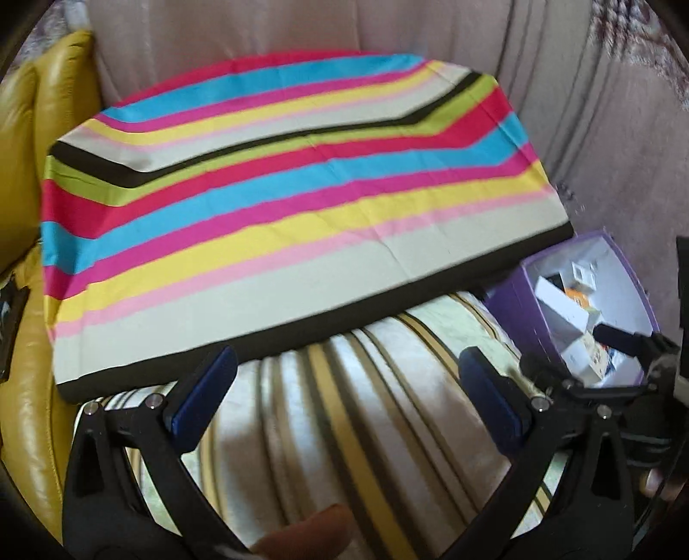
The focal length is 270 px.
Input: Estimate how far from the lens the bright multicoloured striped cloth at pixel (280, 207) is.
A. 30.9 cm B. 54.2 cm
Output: A.
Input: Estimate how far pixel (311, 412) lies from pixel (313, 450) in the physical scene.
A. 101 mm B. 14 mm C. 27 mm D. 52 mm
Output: C.
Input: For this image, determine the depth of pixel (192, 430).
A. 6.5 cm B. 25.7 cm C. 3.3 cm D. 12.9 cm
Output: A.
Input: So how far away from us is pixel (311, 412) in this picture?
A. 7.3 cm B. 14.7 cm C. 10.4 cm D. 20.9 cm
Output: B.
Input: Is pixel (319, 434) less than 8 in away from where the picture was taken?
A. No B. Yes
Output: B.
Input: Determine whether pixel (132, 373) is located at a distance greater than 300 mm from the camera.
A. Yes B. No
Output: B.
